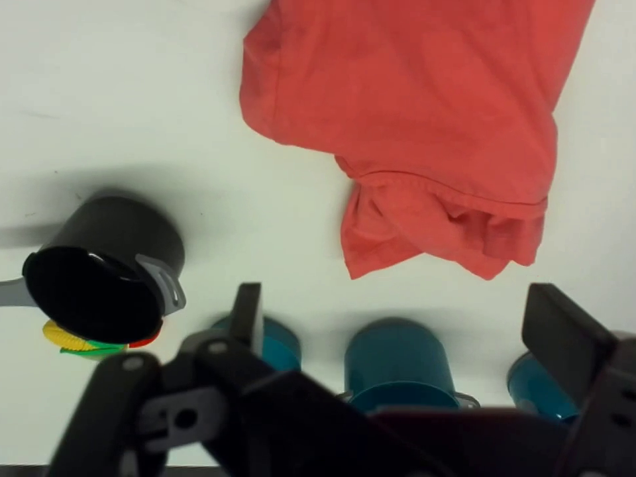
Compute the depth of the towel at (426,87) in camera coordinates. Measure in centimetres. 33.6 cm
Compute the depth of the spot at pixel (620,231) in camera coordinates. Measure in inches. 17.5 in
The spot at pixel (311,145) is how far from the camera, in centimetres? 36.1 cm
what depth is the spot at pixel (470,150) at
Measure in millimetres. 340 mm
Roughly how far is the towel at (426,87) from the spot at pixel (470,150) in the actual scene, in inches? 2.1 in
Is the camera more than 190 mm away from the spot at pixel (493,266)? yes
